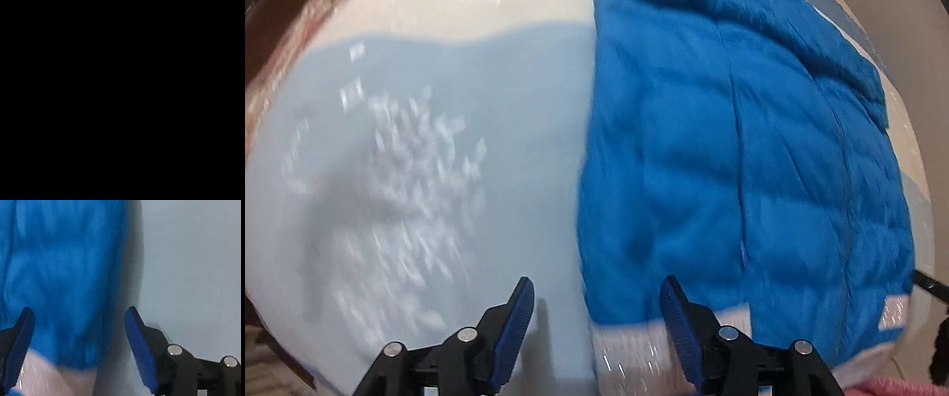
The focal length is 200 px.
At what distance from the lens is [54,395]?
5.53 inches

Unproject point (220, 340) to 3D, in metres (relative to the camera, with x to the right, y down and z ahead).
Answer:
(0.078, 0.035, 0.141)

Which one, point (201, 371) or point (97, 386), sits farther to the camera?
point (97, 386)

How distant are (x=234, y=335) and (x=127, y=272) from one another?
0.325 ft

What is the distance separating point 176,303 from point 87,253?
0.074 m

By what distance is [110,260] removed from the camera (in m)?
0.137

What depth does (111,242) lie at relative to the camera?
0.135m

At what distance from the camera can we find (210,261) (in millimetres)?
144

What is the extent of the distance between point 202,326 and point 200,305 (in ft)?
0.052

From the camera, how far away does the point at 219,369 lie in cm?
7.8

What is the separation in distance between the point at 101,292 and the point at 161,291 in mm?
46

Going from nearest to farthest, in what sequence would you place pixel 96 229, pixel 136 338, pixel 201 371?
1. pixel 201 371
2. pixel 136 338
3. pixel 96 229

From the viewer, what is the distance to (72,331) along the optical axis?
0.136 m

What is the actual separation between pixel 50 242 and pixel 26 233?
0.092ft

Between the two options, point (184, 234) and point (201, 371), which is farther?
point (184, 234)

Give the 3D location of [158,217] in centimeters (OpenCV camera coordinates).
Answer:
(3.2, -6.2, 15.1)

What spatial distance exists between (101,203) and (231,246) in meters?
0.107

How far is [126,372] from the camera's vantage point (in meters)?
0.153

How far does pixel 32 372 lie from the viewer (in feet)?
0.461

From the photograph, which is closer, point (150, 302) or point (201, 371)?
point (201, 371)

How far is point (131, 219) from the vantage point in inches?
6.11

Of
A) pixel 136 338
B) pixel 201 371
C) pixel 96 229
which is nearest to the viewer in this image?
pixel 201 371

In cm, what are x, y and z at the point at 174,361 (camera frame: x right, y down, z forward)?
(2.3, 2.6, 7.9)
